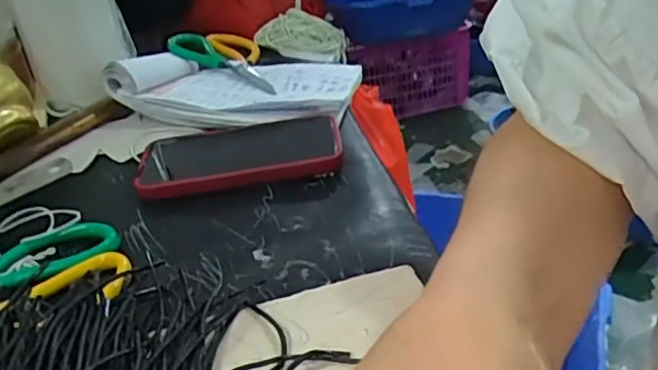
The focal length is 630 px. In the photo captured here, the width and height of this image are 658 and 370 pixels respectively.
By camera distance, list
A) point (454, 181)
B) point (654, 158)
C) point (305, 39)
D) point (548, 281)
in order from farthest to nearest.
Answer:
point (454, 181), point (305, 39), point (654, 158), point (548, 281)

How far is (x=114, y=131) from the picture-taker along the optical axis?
59.4 cm

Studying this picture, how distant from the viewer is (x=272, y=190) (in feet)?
1.61

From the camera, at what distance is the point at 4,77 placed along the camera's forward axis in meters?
0.55

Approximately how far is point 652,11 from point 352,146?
31.4 cm

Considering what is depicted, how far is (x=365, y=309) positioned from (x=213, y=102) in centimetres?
32.5

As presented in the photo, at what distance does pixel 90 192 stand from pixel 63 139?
9.8 cm

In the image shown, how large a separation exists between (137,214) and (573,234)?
33.6cm

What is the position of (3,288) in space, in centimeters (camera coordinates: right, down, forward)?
(-21.0, 6.7, 41.0)

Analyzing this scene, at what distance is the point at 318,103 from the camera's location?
569 millimetres

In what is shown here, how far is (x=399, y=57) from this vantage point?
91.04 inches

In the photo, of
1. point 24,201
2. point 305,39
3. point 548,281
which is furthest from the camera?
point 305,39

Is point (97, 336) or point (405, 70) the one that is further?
point (405, 70)

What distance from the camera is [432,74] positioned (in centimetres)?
238.7

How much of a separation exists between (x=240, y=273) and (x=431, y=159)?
1705 millimetres

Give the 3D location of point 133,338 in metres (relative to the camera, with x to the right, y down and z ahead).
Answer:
(-0.097, 0.077, 0.316)

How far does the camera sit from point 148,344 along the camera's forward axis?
1.046ft

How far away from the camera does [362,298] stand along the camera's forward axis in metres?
0.34

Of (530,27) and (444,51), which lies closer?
(530,27)

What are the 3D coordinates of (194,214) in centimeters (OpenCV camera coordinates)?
(-10.1, 2.2, 47.6)

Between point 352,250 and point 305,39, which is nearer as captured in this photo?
point 352,250

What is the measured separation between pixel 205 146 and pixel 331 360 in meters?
0.33

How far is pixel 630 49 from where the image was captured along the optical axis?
0.27 metres
